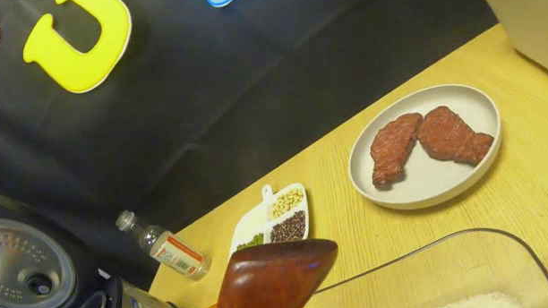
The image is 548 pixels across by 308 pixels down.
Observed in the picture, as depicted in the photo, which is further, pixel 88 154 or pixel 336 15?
pixel 88 154

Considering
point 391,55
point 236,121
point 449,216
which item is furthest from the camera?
point 236,121

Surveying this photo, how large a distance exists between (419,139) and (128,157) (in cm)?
63.4

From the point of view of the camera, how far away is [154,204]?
0.707 meters

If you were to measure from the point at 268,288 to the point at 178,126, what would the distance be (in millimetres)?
598

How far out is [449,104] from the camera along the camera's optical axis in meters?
0.341

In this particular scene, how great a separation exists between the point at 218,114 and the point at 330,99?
23.8cm

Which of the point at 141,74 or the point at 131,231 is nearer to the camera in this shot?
the point at 131,231

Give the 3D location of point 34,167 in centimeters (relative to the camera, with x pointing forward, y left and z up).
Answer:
(60.3, 67.9, -2.5)

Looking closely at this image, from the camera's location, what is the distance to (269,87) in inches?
22.44

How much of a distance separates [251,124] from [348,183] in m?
0.281

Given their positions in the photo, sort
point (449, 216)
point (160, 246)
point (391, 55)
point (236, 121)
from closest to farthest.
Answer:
point (449, 216) < point (160, 246) < point (391, 55) < point (236, 121)

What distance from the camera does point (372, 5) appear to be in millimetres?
469

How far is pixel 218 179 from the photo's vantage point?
0.688 m

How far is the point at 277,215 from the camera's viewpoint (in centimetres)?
46.0

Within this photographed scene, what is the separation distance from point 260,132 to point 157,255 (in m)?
0.357

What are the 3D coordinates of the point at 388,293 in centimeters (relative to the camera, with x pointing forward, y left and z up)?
(21.8, -10.8, -14.1)

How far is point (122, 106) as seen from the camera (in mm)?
585

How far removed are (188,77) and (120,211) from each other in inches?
17.90

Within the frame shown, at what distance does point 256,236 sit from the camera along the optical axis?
0.453 meters

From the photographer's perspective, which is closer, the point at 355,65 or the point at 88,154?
the point at 355,65

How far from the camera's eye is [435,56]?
50.4 cm

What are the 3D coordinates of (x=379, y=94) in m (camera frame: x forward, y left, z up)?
(0.562, -0.221, 0.145)
